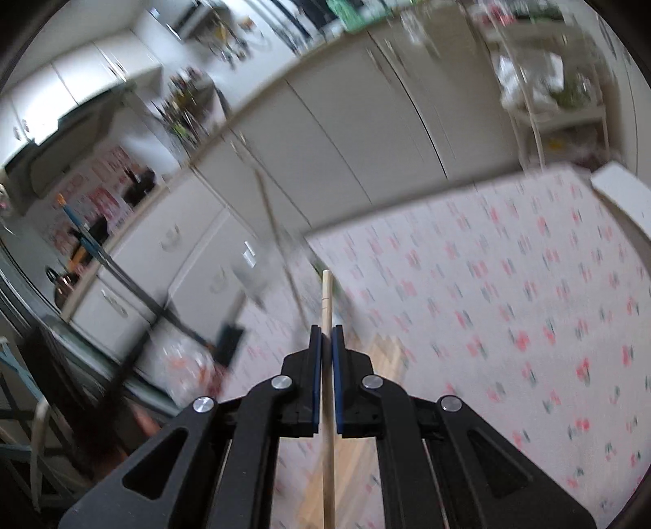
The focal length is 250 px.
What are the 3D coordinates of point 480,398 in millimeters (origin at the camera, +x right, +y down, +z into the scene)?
(112, 93, 141)

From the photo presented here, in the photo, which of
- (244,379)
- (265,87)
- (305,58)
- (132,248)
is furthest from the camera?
(132,248)

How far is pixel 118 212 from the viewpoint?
117.9 centimetres

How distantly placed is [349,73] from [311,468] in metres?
1.03

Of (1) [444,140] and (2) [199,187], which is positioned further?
(2) [199,187]

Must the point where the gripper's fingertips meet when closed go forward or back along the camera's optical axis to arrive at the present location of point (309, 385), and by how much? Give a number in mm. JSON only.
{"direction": "back", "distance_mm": 50}

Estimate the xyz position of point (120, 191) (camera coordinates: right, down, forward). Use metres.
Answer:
(-1.400, -0.544, 1.190)

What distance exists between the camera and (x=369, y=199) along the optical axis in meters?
1.12

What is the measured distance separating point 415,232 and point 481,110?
764 mm

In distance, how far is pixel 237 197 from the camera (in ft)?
4.25

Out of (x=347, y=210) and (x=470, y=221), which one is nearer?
(x=470, y=221)

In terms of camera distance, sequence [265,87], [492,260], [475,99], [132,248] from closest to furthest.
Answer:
[492,260]
[475,99]
[265,87]
[132,248]

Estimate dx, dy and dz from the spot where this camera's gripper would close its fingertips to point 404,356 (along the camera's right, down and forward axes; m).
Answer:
(0.066, 0.038, 0.075)

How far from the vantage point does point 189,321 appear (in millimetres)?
1041

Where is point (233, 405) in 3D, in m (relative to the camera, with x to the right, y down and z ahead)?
(-0.031, 0.044, 0.070)

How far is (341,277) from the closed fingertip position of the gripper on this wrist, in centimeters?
20.0

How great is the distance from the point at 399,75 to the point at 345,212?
2.346 ft

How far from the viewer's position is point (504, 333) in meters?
0.16

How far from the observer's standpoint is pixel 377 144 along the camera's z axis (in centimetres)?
89.6

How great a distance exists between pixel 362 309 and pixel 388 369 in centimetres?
8.1

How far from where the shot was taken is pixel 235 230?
138.1cm

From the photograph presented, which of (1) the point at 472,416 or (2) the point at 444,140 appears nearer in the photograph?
(1) the point at 472,416

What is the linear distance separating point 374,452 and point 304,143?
1.07 meters

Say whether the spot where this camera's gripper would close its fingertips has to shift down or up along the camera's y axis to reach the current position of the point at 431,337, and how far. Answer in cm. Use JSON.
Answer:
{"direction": "down", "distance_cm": 2.1}

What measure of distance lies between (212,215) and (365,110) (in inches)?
37.45

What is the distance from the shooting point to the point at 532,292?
0.527 ft

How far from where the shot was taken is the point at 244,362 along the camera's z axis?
31.8 cm
